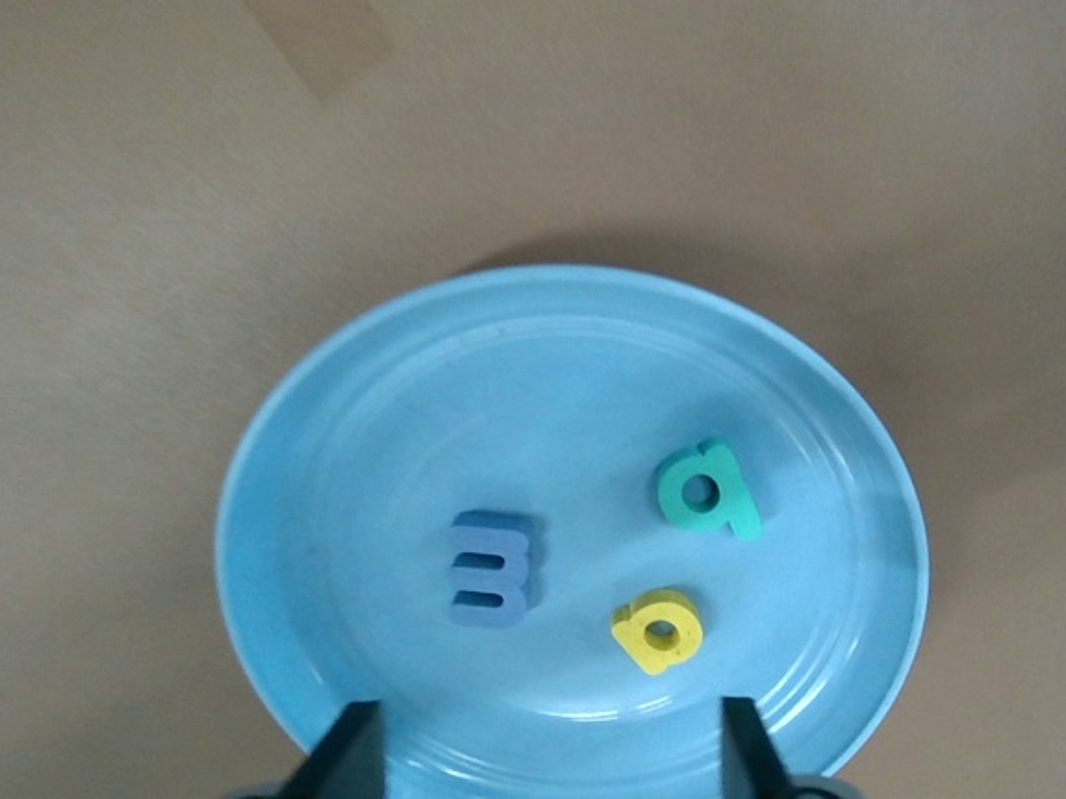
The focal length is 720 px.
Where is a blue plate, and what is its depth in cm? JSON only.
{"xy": [334, 464], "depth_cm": 19.9}
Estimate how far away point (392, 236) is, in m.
0.184
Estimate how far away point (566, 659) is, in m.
0.231
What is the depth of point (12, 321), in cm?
19.5
